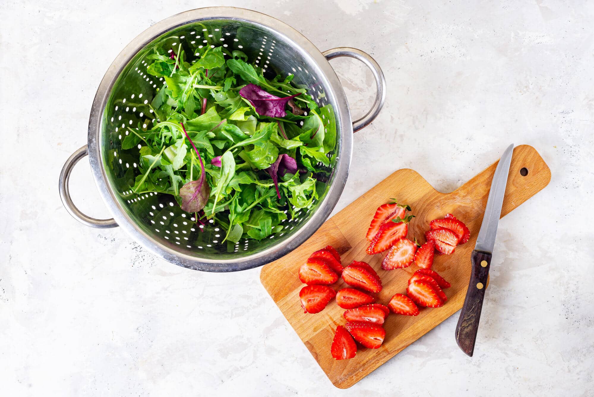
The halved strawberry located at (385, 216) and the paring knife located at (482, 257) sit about 3.9 inches from each other.
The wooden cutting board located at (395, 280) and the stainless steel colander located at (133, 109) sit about 11.7 inches from each other.
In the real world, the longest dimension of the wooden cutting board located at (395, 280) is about 11.8 inches.
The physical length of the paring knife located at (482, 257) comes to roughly 8.0 inches.
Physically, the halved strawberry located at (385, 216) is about 1.8 inches in length.
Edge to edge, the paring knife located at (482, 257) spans 0.7 inches.
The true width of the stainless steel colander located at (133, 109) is 9.9 inches.
